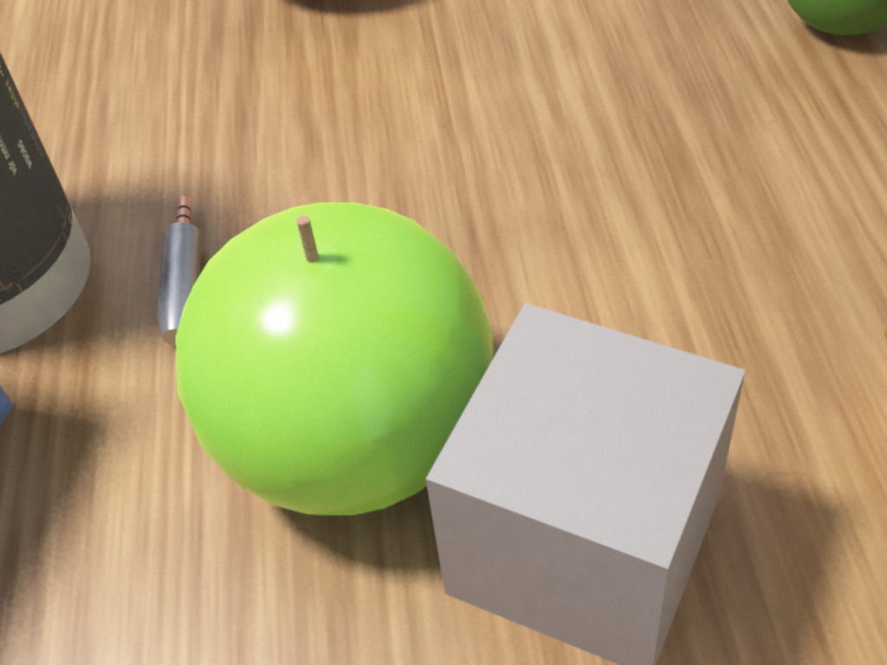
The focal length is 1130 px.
Question: Distance of the plug seen at 178,269 from the lens?
1. 20.4 inches 2. 11.1 inches
Answer: 2.

Question: Identify the one closer to the camera: the spot at 474,285 or the block seen at 583,483.
1. the spot at 474,285 2. the block seen at 583,483
Answer: 2.

Question: So how far away from us is the spot at 530,511 in this picture?
1. 7.5 inches 2. 1.9 inches 3. 15.1 inches 4. 3.8 inches
Answer: 1.

Question: From this vantage point, how far off is the spot at 474,218?
1. 5.9 inches 2. 11.8 inches
Answer: 2.

Question: How far off is the spot at 288,468 from whoever took this picture?
1. 8.2 inches 2. 14.1 inches 3. 24.2 inches 4. 41.6 inches
Answer: 1.

